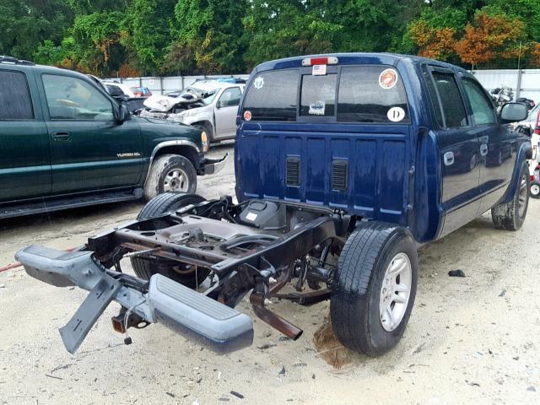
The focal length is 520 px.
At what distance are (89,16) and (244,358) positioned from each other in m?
42.2

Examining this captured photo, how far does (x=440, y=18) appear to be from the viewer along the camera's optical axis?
26.2m

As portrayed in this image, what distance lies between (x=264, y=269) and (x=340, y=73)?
1825 mm

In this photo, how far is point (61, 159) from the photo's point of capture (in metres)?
6.25

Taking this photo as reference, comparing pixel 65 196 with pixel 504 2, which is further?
pixel 504 2

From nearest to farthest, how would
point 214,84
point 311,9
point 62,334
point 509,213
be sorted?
1. point 62,334
2. point 509,213
3. point 214,84
4. point 311,9

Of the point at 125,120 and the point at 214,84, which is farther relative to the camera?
the point at 214,84

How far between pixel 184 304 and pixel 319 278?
1.26 m

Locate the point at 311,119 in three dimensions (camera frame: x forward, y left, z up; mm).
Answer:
(4277, -344, 684)

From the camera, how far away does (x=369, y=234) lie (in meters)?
3.34

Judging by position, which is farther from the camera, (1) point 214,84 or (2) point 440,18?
(2) point 440,18

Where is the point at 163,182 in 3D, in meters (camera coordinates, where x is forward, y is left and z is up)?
(7.41, 1.52, 0.28)

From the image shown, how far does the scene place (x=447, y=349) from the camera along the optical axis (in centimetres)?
354

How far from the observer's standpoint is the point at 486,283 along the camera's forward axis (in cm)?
468

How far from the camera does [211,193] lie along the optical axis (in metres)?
8.75

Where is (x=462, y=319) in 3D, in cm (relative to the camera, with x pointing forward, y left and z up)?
(398, -148, -89)

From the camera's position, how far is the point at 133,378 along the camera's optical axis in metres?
3.24

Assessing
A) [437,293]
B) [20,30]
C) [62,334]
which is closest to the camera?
[62,334]

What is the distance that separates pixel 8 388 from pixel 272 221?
7.12 feet

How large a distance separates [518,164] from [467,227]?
3.32 feet

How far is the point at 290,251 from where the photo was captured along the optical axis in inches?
133

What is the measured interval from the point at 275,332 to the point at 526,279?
97.5 inches

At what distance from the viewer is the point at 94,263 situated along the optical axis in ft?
10.4
